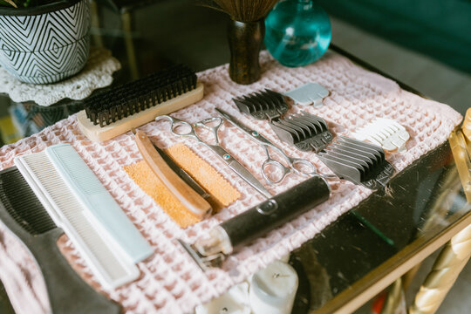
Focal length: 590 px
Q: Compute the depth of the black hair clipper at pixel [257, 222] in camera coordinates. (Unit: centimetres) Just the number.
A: 55.3
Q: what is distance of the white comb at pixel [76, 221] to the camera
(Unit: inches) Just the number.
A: 22.4
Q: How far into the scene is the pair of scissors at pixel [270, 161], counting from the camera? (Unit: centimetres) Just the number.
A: 64.4
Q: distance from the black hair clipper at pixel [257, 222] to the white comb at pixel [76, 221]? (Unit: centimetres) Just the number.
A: 17.5
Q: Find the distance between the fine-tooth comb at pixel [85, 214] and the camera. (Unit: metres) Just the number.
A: 0.577
